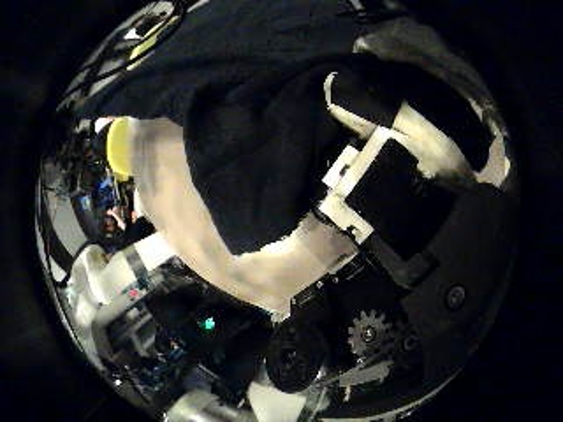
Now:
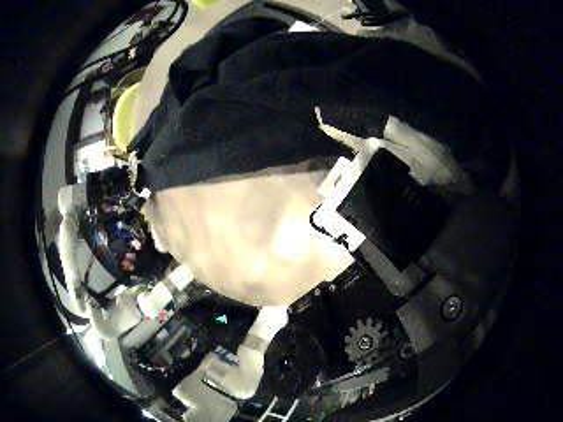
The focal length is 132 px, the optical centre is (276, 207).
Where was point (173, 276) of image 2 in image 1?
[141, 247]
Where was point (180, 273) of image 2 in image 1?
[153, 244]
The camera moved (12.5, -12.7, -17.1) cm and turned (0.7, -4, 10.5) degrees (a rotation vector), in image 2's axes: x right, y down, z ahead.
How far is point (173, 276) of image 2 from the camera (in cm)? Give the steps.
In image 1: (141, 247)
Lens distortion: too large to triangulate
Depth by eye ≈ 45.4 cm
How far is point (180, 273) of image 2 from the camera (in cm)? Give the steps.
In image 1: (153, 244)
Lens distortion: too large to triangulate
Depth by eye ≈ 48.9 cm
